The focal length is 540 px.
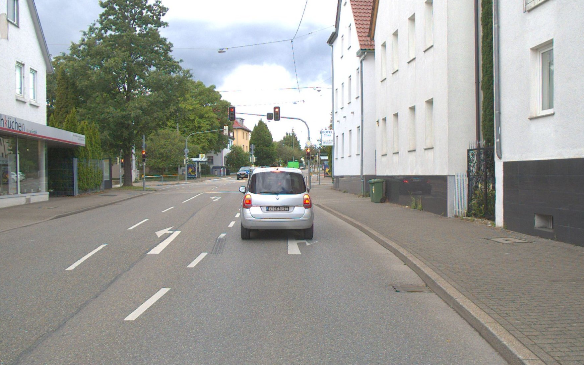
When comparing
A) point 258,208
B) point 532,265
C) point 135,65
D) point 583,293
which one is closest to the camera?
point 583,293

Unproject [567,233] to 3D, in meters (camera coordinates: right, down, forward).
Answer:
(5.15, 0.90, 9.98)

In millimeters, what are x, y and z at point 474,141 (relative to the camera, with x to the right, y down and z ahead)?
(5301, -1127, 15491)

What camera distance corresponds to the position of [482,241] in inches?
418

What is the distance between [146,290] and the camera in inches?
273

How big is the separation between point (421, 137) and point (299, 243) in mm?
8045

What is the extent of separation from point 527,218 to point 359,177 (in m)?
17.2

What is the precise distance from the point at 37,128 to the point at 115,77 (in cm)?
1877

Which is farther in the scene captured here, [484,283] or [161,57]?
[161,57]

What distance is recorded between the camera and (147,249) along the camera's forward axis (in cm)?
1073

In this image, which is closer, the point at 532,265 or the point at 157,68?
the point at 532,265

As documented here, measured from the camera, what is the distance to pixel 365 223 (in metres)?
14.5

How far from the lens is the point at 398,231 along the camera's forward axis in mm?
12614

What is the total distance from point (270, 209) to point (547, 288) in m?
6.12

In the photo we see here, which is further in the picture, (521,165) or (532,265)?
(521,165)

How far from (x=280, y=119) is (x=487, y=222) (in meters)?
29.0

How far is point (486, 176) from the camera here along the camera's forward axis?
15.5 meters

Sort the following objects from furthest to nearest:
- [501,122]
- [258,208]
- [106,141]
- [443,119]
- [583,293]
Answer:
[106,141], [443,119], [501,122], [258,208], [583,293]

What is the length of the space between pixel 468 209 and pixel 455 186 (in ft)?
3.21

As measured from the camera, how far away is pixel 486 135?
15168 mm

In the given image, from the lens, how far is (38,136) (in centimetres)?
2409

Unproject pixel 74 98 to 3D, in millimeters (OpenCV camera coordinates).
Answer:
(-17665, -6526, 43525)

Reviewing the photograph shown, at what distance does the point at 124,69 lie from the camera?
146 feet
